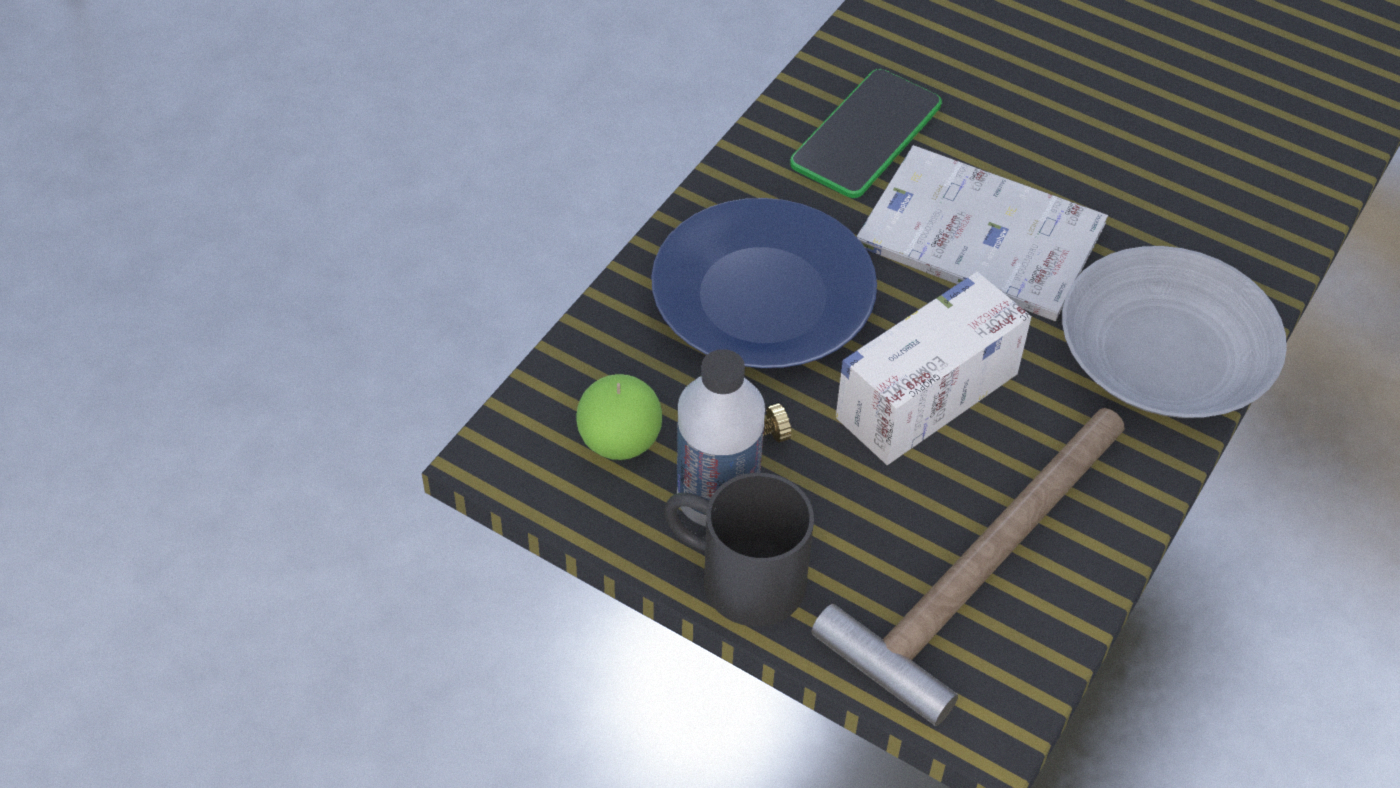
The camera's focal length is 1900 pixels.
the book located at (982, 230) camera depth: 160 centimeters
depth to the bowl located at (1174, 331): 154 centimeters
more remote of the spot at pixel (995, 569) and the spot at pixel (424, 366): the spot at pixel (424, 366)
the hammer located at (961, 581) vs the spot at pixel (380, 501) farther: the spot at pixel (380, 501)
